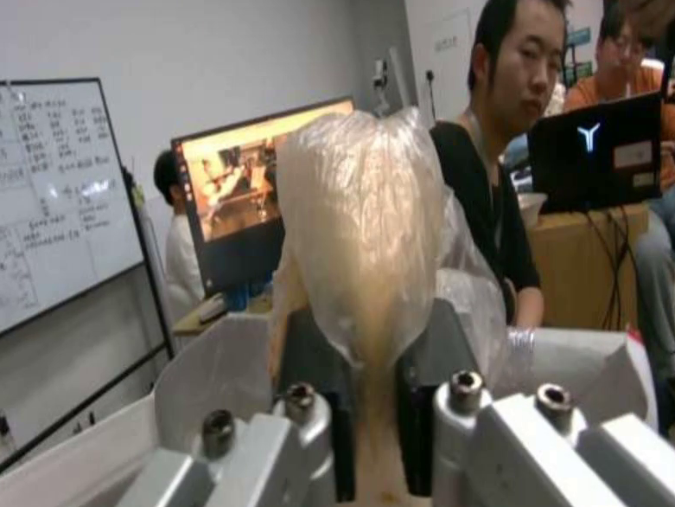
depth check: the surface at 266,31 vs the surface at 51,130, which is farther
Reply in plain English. It's the surface at 266,31.
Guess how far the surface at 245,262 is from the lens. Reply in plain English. Estimated at 1.3 m.
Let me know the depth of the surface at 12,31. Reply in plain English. About 2.2 m.
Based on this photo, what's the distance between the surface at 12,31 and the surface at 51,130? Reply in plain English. About 0.4 m apart.
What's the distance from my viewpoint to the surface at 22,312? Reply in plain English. 2.0 m.
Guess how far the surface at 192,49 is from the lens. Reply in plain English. Looks like 3.3 m.
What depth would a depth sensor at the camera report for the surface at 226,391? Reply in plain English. I'd estimate 0.3 m.
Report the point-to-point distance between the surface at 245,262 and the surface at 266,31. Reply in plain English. Estimated: 3.4 m.
